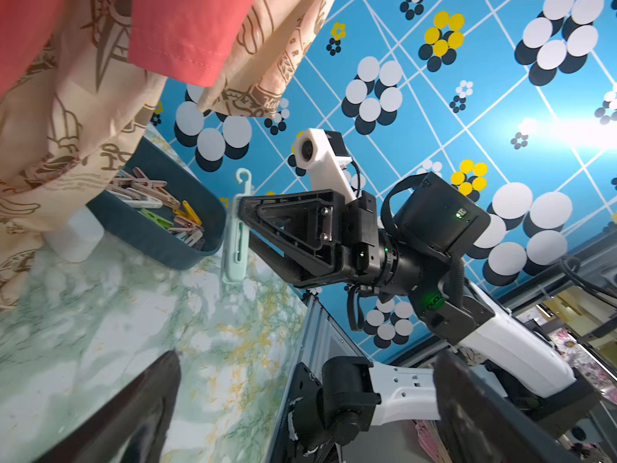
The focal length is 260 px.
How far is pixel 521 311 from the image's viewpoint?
0.61m

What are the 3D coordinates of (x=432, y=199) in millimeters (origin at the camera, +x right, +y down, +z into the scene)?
(108, -27, 228)

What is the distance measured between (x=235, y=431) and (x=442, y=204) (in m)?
0.37

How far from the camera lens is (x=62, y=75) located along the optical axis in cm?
19.2

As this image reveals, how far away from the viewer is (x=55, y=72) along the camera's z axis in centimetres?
19.4

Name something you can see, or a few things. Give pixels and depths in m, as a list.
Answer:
- dark blue tray (163, 250): 0.392 m
- mint green clothespin (236, 236): 0.197 m

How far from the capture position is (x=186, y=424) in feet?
1.04

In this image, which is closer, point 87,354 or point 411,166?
point 87,354

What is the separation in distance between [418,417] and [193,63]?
45.6 centimetres

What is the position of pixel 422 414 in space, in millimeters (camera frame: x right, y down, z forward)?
(155, 233, 370)

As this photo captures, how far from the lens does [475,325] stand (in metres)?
0.27

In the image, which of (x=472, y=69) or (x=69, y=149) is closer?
(x=69, y=149)

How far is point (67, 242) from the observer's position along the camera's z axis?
30.1cm

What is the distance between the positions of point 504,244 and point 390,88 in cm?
42.4

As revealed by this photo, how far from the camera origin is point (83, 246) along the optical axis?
309mm

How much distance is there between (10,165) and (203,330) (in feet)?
0.95

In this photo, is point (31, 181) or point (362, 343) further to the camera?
point (362, 343)

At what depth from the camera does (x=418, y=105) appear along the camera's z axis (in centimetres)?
55.9
